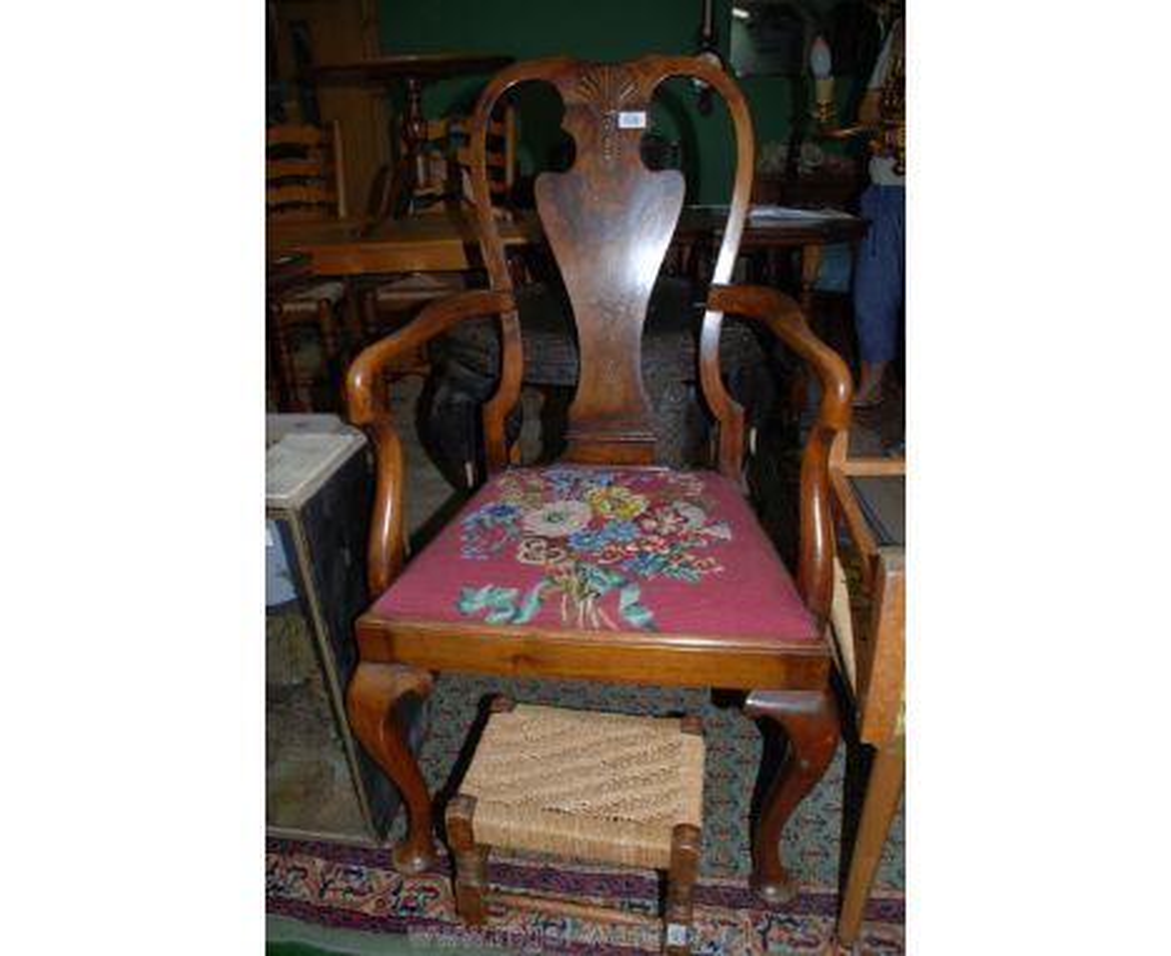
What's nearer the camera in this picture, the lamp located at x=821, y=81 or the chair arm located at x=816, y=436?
chair arm
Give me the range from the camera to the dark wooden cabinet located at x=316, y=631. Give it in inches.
41.1
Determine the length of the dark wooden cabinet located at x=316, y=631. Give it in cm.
50.3
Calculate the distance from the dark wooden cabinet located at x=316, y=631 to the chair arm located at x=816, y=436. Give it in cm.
59.6
